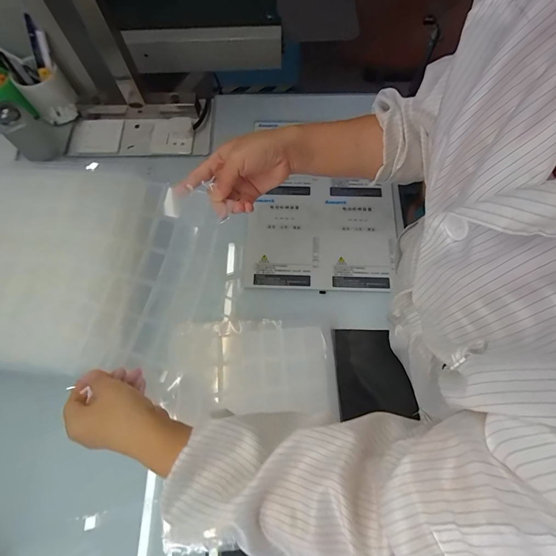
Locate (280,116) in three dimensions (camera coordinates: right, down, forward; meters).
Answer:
(0.006, -0.390, 0.770)

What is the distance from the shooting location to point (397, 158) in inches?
14.99

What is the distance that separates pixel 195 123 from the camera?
2.183 feet

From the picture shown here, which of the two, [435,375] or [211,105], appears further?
[211,105]

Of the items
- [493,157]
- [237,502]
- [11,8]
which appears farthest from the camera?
[11,8]

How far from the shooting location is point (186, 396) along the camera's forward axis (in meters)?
0.429

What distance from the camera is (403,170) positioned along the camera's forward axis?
1.285 ft

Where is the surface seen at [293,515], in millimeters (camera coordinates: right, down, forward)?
(12, 177, 237)

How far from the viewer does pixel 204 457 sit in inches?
10.21

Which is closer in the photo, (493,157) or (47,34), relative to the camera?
(493,157)

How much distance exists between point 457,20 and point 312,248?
4.172 feet

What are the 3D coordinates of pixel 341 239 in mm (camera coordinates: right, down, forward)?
(115, -68, 573)

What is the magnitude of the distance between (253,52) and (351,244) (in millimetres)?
546

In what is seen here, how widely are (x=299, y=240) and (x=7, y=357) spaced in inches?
17.56

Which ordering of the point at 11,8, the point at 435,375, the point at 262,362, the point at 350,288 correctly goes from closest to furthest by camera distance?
the point at 435,375
the point at 262,362
the point at 350,288
the point at 11,8

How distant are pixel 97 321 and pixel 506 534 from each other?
16.43 inches

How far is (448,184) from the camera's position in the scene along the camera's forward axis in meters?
0.254

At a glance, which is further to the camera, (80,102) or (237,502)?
(80,102)

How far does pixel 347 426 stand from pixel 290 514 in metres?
0.077

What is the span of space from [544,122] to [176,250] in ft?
1.172

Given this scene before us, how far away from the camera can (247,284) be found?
542 millimetres

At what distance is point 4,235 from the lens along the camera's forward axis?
0.421 meters

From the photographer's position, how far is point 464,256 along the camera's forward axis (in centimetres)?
20.2
